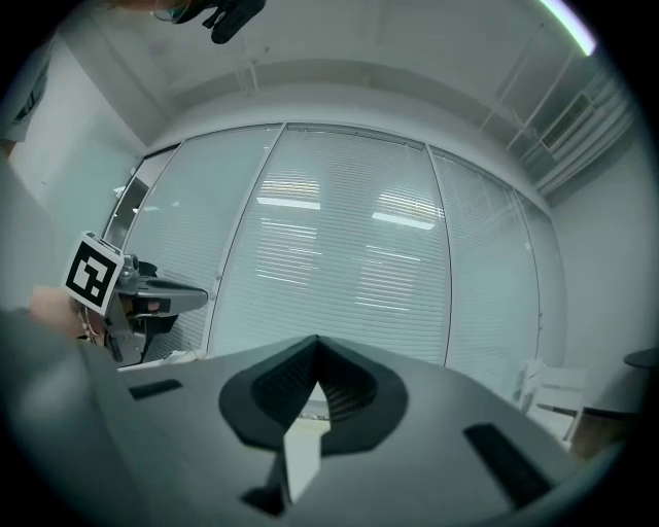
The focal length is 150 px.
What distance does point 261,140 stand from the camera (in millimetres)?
886

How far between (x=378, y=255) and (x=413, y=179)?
0.56 m

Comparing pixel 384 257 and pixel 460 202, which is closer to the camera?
pixel 384 257

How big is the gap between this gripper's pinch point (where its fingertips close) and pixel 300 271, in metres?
0.57

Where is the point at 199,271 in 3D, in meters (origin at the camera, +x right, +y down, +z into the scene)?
(-0.640, 0.050, 0.644)

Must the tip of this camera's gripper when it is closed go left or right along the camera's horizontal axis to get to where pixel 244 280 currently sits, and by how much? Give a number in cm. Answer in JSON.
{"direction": "left", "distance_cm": 36.8}

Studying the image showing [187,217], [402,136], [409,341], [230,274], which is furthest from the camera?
[402,136]

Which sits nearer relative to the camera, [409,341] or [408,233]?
[409,341]

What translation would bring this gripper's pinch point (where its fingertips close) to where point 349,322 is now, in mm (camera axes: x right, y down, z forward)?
(95, 201, 506)

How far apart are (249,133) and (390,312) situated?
1.51m

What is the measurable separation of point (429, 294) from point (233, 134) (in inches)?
68.02

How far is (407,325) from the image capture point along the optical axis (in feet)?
1.99

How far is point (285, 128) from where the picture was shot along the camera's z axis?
3.034 feet

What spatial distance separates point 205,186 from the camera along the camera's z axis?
0.78 meters

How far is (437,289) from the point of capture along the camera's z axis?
2.104ft

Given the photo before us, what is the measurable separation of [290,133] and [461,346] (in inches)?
64.83

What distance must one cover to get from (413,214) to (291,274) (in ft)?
2.23

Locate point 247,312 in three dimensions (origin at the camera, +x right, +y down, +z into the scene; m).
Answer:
(-0.348, 0.222, 0.613)

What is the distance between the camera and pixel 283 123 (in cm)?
92.8

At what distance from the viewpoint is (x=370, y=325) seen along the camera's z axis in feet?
2.00

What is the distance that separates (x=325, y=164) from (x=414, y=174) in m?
0.55

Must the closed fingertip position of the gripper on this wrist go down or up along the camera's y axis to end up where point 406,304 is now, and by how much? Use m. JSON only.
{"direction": "down", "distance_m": 0.136}

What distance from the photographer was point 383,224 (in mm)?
724

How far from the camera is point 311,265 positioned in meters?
0.67

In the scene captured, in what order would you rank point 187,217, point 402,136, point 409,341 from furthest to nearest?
point 402,136, point 187,217, point 409,341

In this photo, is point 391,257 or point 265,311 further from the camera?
point 391,257

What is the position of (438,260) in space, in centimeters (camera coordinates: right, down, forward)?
(54.3, -0.1, 67.6)
